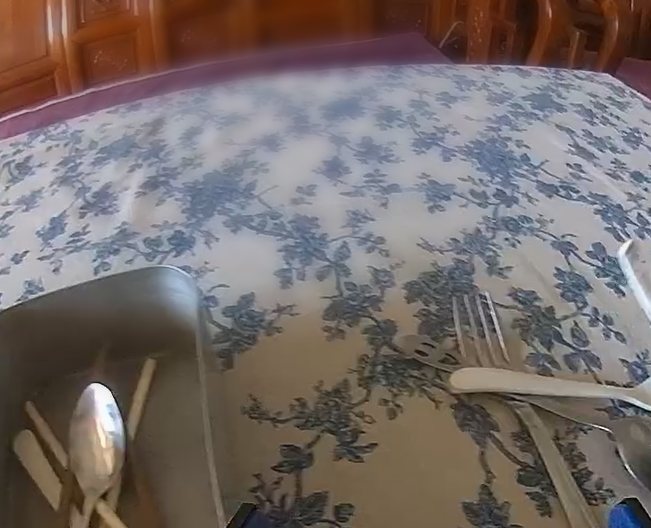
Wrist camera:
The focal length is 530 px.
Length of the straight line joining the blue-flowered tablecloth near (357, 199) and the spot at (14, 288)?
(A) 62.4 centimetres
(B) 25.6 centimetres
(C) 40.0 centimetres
B
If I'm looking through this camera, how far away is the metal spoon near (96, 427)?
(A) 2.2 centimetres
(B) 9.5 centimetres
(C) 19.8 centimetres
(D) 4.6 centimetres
C
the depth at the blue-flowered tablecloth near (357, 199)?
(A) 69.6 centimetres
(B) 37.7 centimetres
B
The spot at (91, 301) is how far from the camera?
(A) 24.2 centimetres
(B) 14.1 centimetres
A
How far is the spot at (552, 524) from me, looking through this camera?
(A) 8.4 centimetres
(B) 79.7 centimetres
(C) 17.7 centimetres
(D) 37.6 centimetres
C
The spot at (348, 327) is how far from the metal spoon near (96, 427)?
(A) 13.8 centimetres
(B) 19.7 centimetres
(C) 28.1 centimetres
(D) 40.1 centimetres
A
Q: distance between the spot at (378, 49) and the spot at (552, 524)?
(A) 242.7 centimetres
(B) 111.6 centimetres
B
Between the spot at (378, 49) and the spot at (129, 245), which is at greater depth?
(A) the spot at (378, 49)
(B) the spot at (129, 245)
A
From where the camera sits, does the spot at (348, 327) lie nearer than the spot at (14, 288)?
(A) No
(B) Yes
B
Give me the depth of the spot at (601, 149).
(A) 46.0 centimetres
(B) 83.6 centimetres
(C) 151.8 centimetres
A
